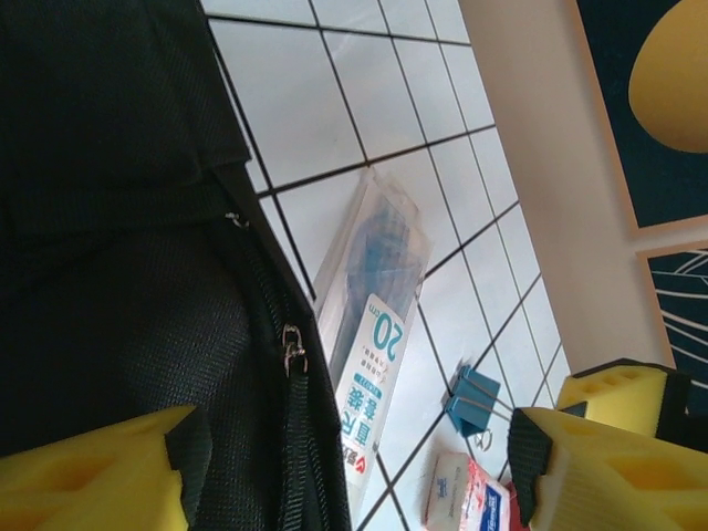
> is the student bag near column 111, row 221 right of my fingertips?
no
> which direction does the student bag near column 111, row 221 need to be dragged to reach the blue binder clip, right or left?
right
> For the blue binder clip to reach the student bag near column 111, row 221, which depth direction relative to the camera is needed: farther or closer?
closer
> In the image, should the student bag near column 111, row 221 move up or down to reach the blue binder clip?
down
